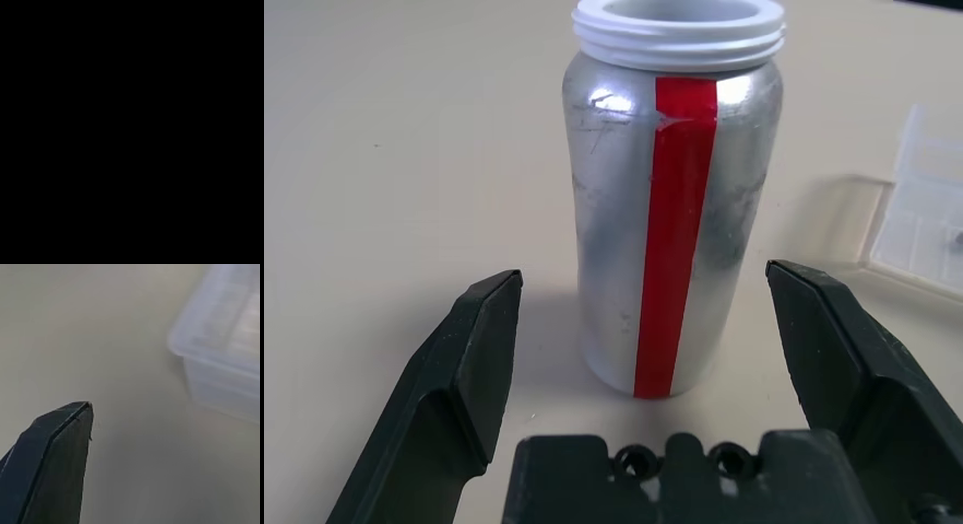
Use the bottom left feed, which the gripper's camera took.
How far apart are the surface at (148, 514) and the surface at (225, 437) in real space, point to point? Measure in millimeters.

49

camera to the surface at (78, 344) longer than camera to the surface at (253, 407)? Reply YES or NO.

YES.

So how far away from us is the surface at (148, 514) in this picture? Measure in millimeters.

196

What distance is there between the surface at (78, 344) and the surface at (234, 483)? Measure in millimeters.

118

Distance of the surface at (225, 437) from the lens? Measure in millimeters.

211

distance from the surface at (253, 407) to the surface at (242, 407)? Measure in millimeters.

5

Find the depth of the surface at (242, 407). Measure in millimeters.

215

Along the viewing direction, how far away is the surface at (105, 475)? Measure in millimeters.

211

